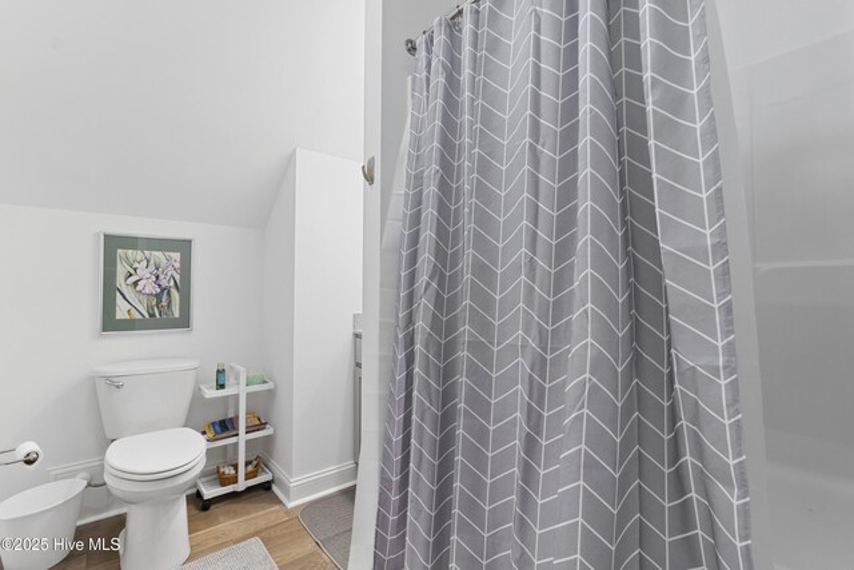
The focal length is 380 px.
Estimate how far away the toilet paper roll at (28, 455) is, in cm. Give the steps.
Endpoints: (13, 453), (43, 453)
Actual size ≈ 8.4 cm
Size in pixels = 43 - 13 = 30 px
Depth = focal length * actual size / size in pixels = 380 * 8.4 / 30 = 106.4 cm
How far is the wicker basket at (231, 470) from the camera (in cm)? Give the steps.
Endpoints: (216, 477), (261, 465)
Actual size ≈ 26.1 cm
Size in pixels = sqrt((261 - 216)^2 + (477 - 465)^2) = 47 px
Depth = focal length * actual size / size in pixels = 380 * 26.1 / 47 = 211.0 cm
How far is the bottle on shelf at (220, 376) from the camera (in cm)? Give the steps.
Endpoints: (220, 362), (220, 389)
Actual size ≈ 15.1 cm
Size in pixels = 389 - 362 = 27 px
Depth = focal length * actual size / size in pixels = 380 * 15.1 / 27 = 212.5 cm
